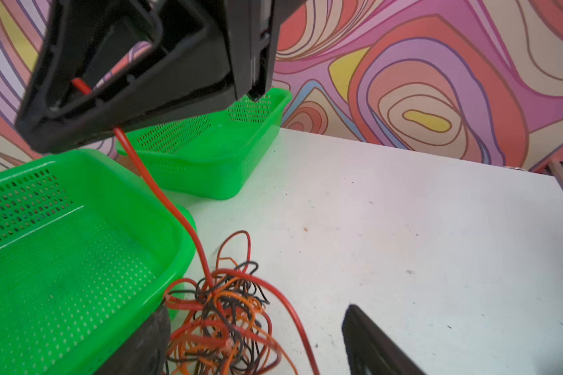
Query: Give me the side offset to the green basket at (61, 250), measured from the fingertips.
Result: 295 millimetres left.
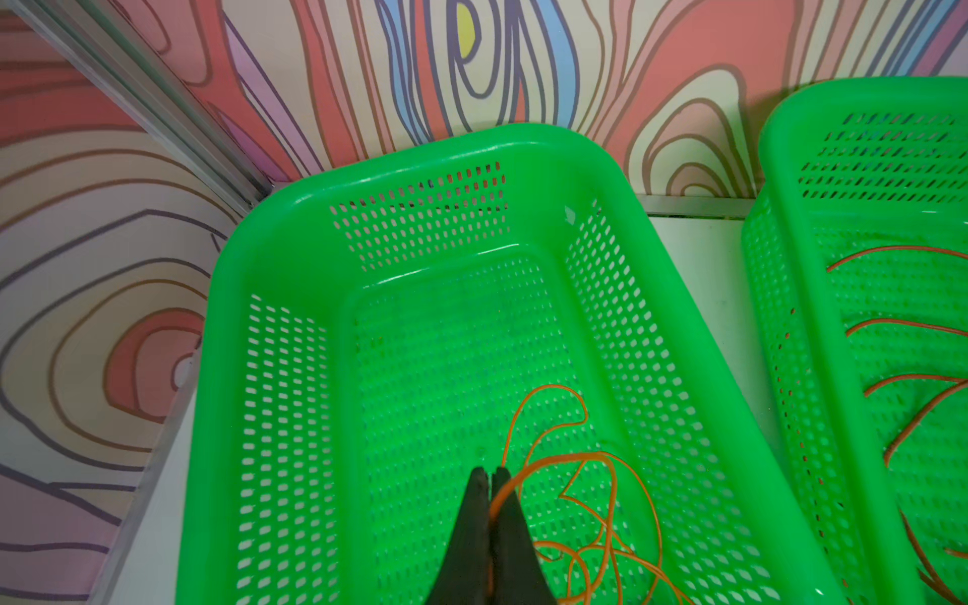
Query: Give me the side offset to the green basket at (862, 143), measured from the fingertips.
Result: 281 millimetres right.
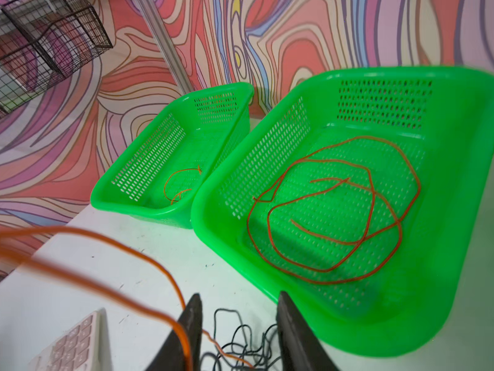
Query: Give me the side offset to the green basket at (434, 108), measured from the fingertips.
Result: 293 millimetres right.
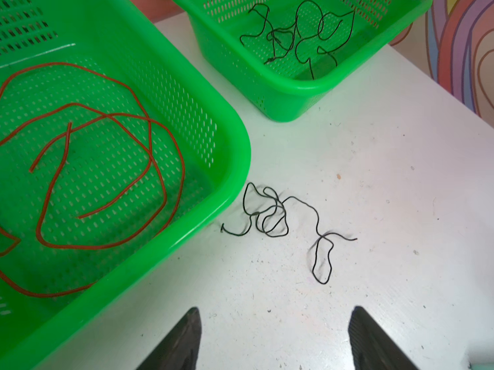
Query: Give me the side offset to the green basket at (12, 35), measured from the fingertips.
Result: 323 millimetres left.
